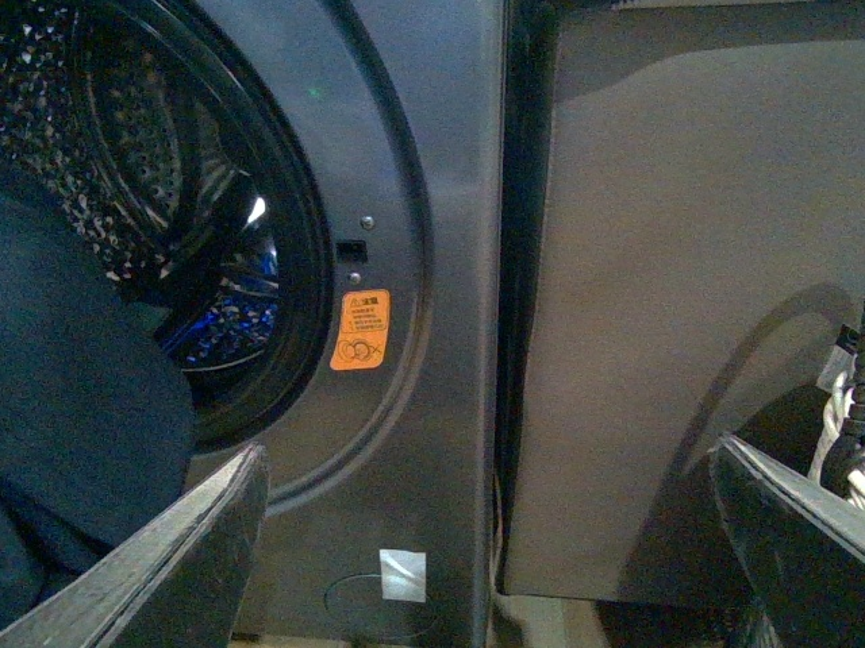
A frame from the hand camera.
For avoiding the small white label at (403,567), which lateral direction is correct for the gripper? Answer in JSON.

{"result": "right"}

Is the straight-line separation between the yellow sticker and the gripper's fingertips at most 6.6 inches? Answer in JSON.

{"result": false}

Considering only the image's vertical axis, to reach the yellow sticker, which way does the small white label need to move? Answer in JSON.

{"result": "up"}

